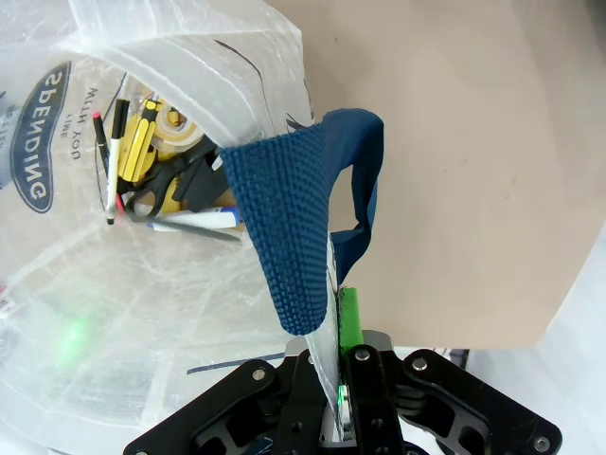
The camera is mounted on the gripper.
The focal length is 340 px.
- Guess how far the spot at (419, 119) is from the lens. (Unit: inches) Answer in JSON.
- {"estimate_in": 13.4}
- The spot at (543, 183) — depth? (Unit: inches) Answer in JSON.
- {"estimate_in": 14.6}
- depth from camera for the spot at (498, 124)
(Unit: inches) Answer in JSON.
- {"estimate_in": 13.4}
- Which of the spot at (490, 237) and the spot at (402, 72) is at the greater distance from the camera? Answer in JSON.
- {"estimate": "spot at (490, 237)"}
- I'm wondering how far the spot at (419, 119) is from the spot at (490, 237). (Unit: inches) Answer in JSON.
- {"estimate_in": 7.2}
